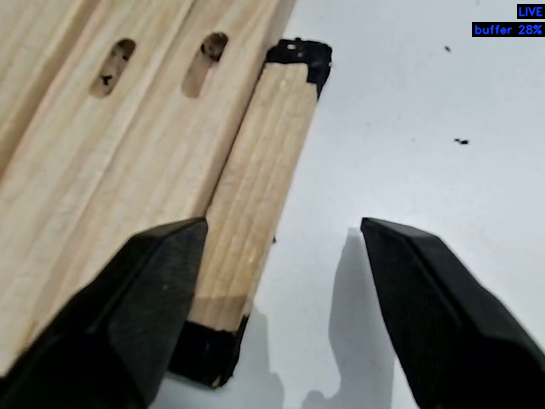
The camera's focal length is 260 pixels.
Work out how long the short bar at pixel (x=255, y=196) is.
Somewhere around 156 millimetres.
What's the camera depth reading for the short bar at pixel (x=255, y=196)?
It's 106 millimetres away.
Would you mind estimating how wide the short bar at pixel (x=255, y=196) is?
Something like 29 millimetres.
